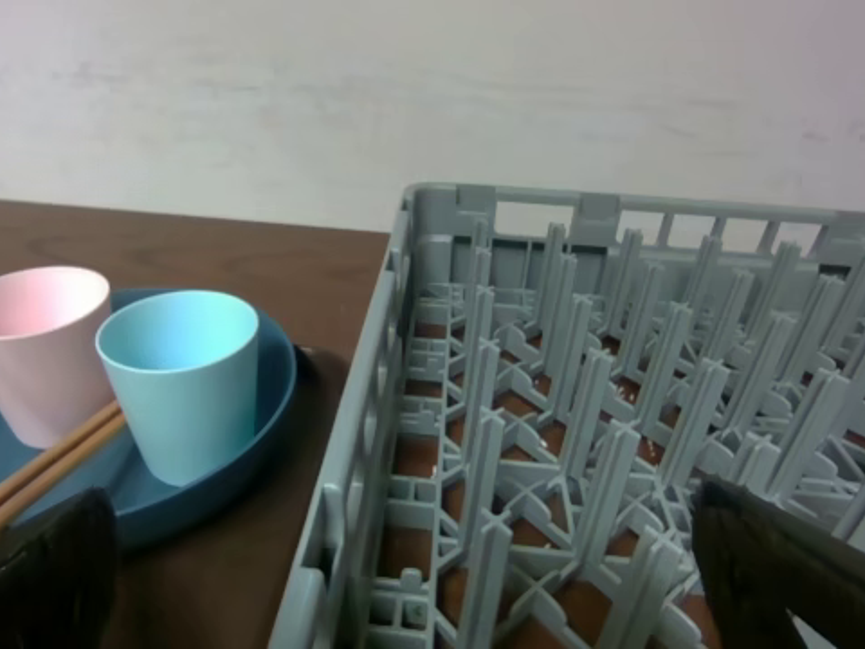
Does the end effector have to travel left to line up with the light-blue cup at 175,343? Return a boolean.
true
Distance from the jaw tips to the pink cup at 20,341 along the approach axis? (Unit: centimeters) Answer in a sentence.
The remaining forward travel before the fingers are even with the pink cup at 20,341 is 17.3cm.
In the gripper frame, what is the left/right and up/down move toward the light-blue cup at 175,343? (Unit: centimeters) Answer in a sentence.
Aligning the claw with the light-blue cup at 175,343 in gripper coordinates takes 11.8cm to the left and 7.0cm down.
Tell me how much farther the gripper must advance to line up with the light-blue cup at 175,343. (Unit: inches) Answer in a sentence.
In the pointing direction, the distance still to close between the jaws and the light-blue cup at 175,343 is 8.2in.
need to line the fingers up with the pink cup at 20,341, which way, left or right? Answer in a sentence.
To line up with the pink cup at 20,341, the gripper must shift left.
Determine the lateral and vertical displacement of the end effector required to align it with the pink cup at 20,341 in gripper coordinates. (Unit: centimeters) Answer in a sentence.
In the tool frame, pointing the fingers straight at the pink cup at 20,341 calls for a shift of 17.8cm to the left and 5.2cm down.
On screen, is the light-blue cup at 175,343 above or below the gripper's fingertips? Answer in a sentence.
The light-blue cup at 175,343 appears above the gripper's fingertips in the photo.
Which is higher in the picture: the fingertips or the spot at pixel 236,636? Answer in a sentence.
The fingertips are higher in the picture.
